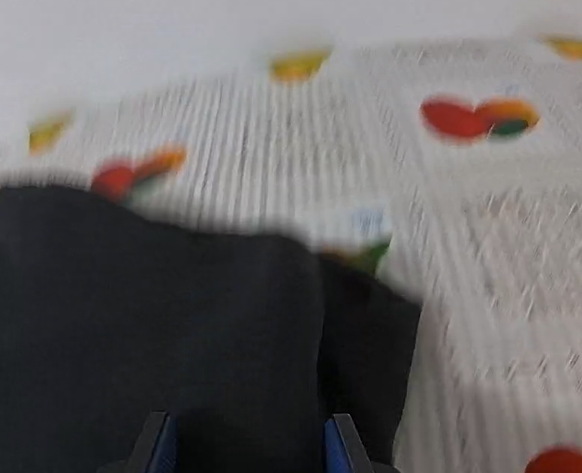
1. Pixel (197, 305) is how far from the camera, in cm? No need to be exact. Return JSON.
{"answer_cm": 17}
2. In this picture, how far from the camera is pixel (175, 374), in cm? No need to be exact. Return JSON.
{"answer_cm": 14}
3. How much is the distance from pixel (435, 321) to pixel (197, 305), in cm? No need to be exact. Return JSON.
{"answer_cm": 10}
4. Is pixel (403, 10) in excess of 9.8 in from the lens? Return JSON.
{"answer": true}
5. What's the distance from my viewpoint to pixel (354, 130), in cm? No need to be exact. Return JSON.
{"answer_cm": 30}
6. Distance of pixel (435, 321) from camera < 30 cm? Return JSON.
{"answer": true}
